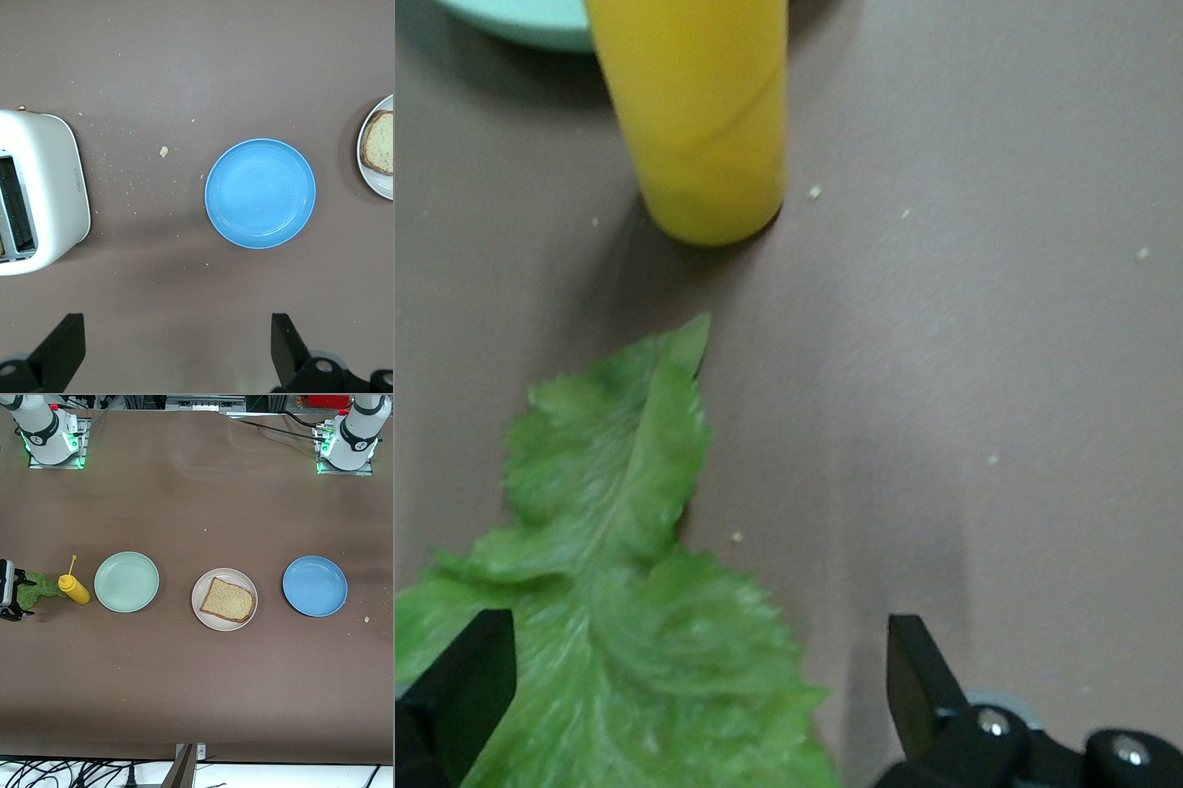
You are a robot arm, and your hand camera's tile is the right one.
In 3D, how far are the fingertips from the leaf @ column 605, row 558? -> Measured from the fingertips, the leaf @ column 605, row 558 is 0.032 m away.
